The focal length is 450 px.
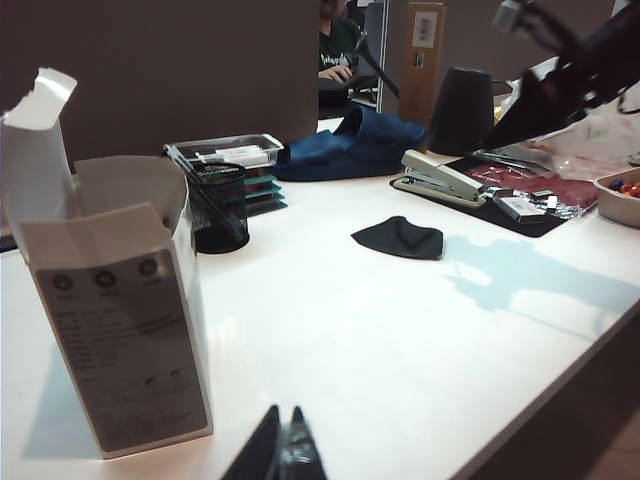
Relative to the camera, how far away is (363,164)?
0.85 m

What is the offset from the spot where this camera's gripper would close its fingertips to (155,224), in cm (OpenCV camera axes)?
(-9.0, -4.7, 16.5)

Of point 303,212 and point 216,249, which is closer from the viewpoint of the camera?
point 216,249

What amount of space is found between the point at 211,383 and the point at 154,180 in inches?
7.03

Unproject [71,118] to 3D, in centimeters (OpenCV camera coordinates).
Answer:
(-39.2, -18.7, 69.6)

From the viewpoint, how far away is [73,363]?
28.2 centimetres

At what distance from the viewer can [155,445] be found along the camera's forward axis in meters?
0.33

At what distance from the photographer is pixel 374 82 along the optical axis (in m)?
1.56

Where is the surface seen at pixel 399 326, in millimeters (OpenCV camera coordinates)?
(73, 88, 467)

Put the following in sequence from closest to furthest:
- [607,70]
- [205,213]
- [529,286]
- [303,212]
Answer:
1. [607,70]
2. [529,286]
3. [205,213]
4. [303,212]

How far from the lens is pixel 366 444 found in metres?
0.34

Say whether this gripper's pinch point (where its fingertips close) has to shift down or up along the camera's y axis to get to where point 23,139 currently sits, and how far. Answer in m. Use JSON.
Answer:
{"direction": "up", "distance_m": 0.089}

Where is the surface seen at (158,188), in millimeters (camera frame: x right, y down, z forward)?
(-137, -42, 366)

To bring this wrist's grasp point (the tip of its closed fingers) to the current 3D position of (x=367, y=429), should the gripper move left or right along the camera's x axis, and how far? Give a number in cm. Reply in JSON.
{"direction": "right", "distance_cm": 4.0}

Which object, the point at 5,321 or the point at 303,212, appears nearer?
the point at 5,321

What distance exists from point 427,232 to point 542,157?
18.22 inches

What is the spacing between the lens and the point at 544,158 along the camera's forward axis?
3.108ft

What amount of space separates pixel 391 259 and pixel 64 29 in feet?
1.85

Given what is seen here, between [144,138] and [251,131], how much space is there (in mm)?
210

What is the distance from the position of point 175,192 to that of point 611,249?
57.2 cm

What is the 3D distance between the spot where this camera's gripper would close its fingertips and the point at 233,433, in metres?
0.28

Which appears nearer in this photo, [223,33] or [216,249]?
[216,249]

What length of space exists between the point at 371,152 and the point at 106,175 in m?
0.57

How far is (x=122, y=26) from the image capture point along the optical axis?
2.265 feet

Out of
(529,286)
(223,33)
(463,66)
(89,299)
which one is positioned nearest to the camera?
(89,299)

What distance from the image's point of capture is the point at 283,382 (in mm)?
397

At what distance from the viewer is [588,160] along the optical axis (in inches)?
37.99
